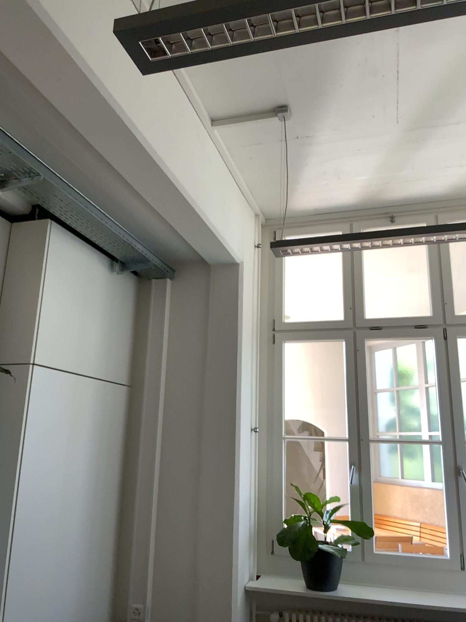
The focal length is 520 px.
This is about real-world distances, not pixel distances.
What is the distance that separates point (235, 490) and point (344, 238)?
1772 millimetres

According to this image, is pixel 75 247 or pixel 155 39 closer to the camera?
pixel 155 39

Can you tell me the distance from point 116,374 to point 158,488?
81 cm

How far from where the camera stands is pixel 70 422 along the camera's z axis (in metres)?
3.00

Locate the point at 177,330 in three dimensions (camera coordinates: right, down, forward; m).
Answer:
(-0.39, 0.19, 3.73)

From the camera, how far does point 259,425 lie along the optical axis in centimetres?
382

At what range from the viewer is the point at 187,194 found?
2779 mm

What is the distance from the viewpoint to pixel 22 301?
281 cm

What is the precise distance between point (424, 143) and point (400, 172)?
0.35 meters

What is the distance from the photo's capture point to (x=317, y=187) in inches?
147

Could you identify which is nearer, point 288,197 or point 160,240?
point 160,240

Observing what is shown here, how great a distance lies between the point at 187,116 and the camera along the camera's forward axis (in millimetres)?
2770

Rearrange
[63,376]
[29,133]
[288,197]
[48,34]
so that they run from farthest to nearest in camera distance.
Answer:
[288,197], [63,376], [29,133], [48,34]

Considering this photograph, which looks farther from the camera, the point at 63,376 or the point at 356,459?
the point at 356,459

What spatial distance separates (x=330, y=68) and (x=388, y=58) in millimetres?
273

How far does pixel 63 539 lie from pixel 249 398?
1.47 metres

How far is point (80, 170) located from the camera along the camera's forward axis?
2.60m

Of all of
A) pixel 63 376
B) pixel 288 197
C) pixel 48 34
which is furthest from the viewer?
pixel 288 197

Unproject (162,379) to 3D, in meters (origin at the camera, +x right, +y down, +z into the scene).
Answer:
(-0.49, 0.53, 3.67)

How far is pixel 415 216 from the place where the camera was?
400 cm

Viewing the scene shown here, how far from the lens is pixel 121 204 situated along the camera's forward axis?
295 cm

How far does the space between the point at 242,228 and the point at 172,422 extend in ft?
4.84

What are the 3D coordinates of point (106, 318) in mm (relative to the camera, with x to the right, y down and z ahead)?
(-840, 93, 3488)
